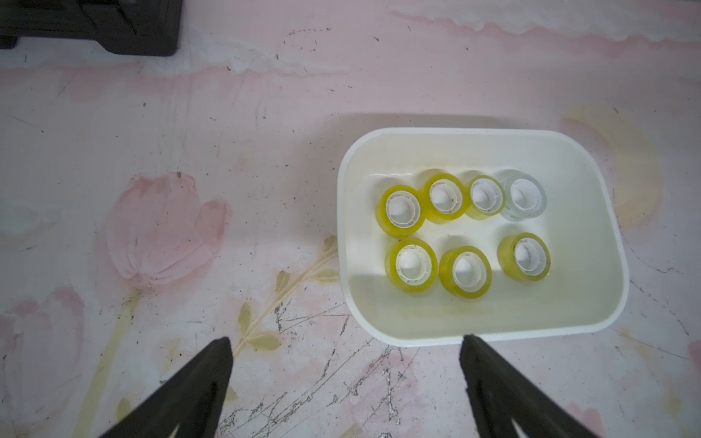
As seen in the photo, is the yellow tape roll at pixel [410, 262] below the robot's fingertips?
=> no
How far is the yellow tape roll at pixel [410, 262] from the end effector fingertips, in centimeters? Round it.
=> 17 cm
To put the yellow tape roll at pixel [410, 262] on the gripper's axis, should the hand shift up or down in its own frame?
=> down
